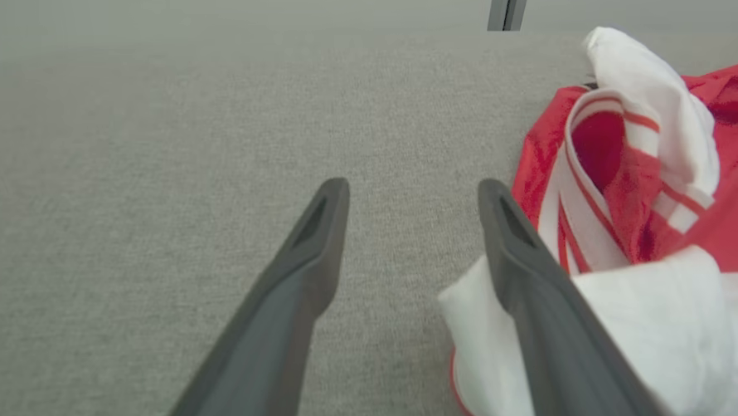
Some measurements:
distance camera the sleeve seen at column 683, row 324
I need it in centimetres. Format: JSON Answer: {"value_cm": 11.1}
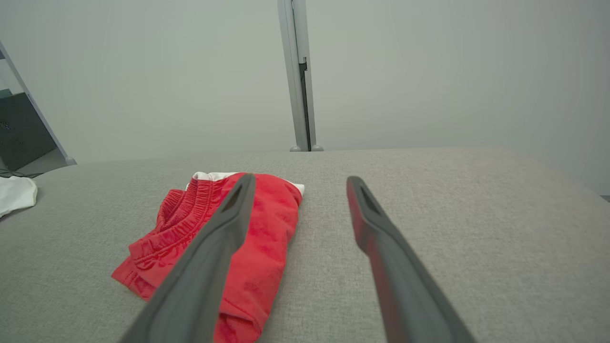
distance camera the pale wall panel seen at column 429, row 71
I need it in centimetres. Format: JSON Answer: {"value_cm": 58.4}
